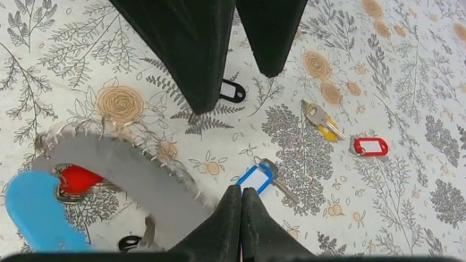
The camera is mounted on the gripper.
**Of the left or right border of the picture, which does the red-tagged key located at column 78, row 180 sit away from?
A: left B: right**
B

**Spin the picture half a turn in its own plane. Which side of the blue tag located at column 257, row 179 is the red-tagged key located at column 78, row 180 on then, left or right?
A: left B: right**
B

